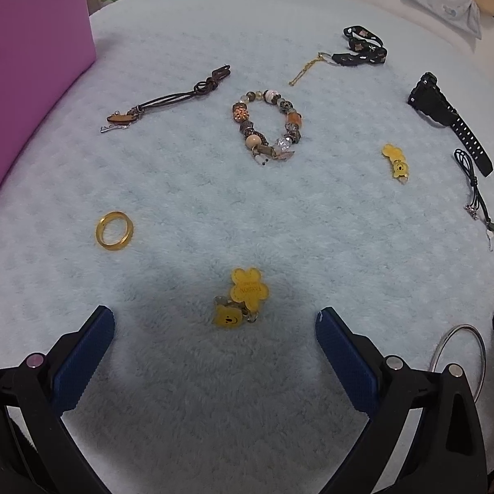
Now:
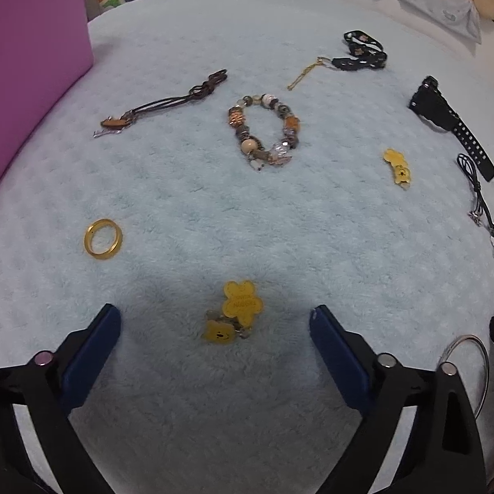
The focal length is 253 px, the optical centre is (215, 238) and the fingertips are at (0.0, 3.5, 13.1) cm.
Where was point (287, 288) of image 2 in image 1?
[290, 276]
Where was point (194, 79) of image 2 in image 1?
[197, 75]
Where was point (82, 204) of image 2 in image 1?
[92, 198]
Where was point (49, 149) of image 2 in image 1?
[56, 145]
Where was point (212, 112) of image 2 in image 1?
[216, 108]
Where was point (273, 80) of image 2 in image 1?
[275, 76]
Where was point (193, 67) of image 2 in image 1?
[196, 64]
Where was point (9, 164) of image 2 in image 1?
[15, 160]
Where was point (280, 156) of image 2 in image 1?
[283, 151]
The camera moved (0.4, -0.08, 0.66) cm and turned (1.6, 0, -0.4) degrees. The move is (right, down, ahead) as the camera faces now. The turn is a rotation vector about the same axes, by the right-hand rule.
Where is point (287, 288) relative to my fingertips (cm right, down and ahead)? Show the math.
Same point in image 1: (290, 276)
Lens distortion: small
Without the rotation = (290, 276) rotated by (-1.6, 0, 0.4) degrees = (290, 284)
Disparity in y = 284 - 288 = -4 px, too small to triangulate
Estimated depth ≈ 11.0 cm
Right of the camera ≈ 3.3 cm
Down from the camera ≈ 2.3 cm
Offset = (right, down, depth) - fingertips = (3.3, 2.3, 11.0) - (0.0, 3.5, 13.1) = (3.3, -1.2, -2.1) cm
Between the fingers? maybe
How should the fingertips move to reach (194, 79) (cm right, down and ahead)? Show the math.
Same point in image 1: (197, 75)
Lens distortion: too large to triangulate
Estimated depth ≈ 19.7 cm
Right of the camera ≈ -1.9 cm
Down from the camera ≈ -14.5 cm
Offset = (right, down, depth) - fingertips = (-1.9, -14.5, 19.7) - (0.0, 3.5, 13.1) = (-1.9, -18.0, 6.6) cm
Between the fingers? no
